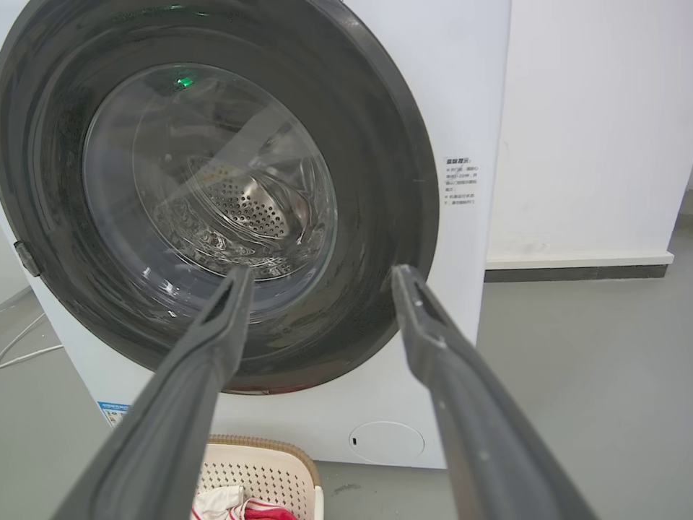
In the real scene, the spot at pixel column 618, row 335 and the basket at column 261, row 469 are separated by 82.2 cm, point to point.
Measured point to point, the spot at pixel column 66, row 451 and the spot at pixel column 605, row 199 are 134.8 cm apart.
The camera sees the basket at column 261, row 469 at a depth of 52.9 cm.
